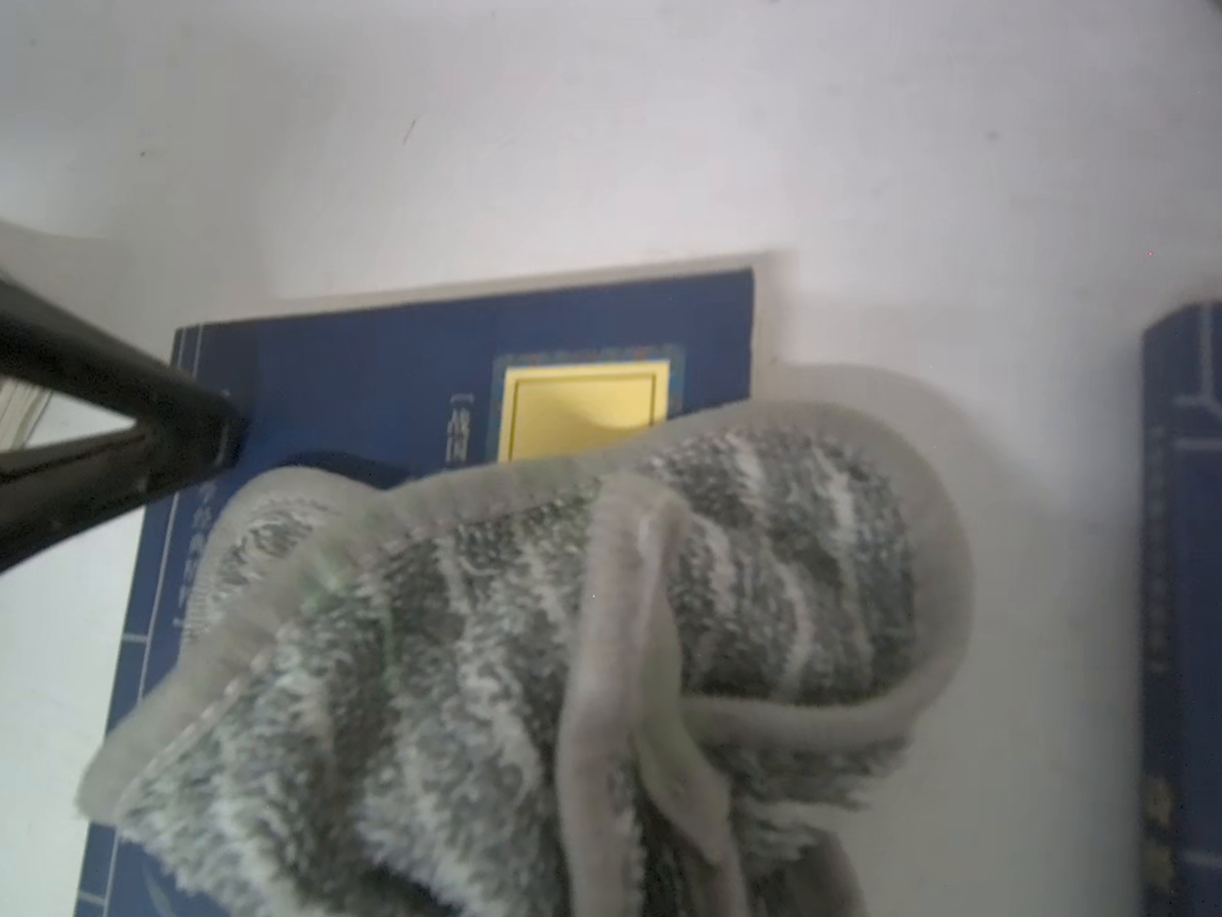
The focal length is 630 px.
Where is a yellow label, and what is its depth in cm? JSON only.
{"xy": [579, 407], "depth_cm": 11.1}
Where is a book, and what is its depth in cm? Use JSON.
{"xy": [409, 387], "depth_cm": 12.3}
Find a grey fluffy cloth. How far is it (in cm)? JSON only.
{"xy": [485, 747], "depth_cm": 7.5}
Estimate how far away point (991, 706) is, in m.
0.091
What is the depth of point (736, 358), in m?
0.104
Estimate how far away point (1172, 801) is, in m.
0.078
